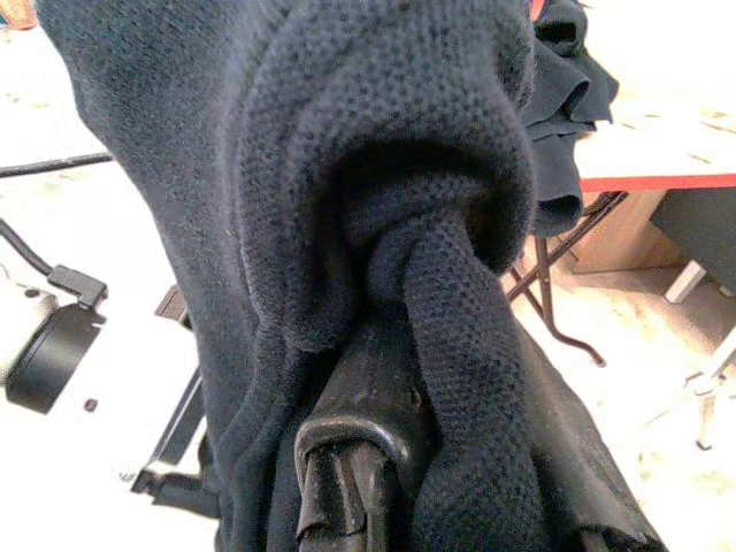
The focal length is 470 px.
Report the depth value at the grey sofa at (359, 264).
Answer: not in the image
Point to any knit fabric, then give the depth in centimetres.
Answer: (380, 174), 5.7 centimetres
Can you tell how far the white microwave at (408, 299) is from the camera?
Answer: not in this picture
How far is the spot at (683, 484) from me, looking through this camera?
Answer: about 94.0 centimetres
